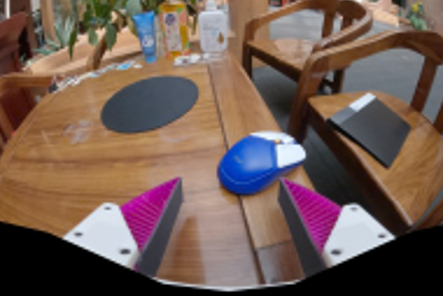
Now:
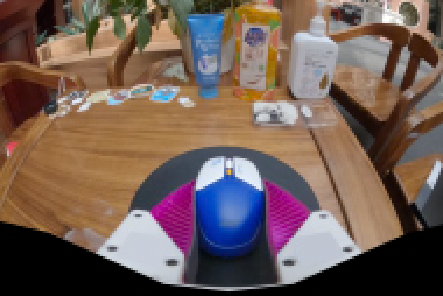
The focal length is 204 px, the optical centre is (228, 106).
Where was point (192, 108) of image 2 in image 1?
[140, 68]
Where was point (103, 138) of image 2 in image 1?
[90, 89]
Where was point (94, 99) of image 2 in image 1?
[82, 77]
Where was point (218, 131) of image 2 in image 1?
[152, 73]
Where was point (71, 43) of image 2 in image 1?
[48, 61]
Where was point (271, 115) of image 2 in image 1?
[183, 60]
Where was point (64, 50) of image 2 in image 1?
[43, 68]
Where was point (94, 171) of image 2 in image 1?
[85, 101]
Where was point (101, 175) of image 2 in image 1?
[89, 101]
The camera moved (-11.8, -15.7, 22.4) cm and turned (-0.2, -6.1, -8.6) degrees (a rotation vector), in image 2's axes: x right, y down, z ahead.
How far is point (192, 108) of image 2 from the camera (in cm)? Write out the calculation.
Match in image 1: (140, 68)
Lens distortion: too large to triangulate
Estimated depth ≈ 37.2 cm
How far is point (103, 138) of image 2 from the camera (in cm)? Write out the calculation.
Match in image 1: (90, 89)
Lens distortion: too large to triangulate
Estimated depth ≈ 29.0 cm
